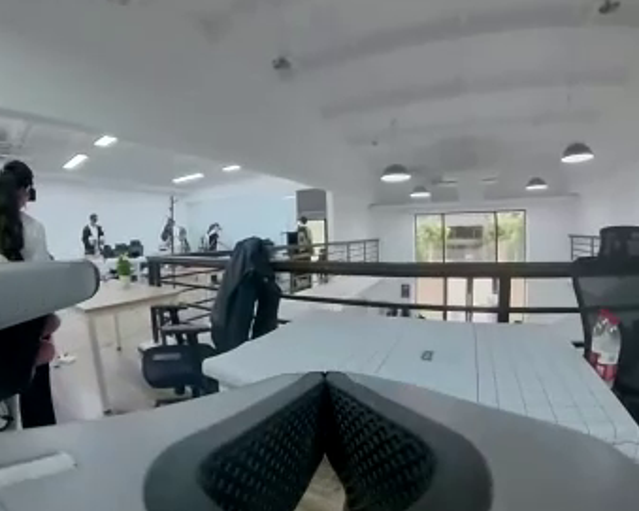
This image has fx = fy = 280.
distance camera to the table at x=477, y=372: 0.8m
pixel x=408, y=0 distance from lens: 2.1m
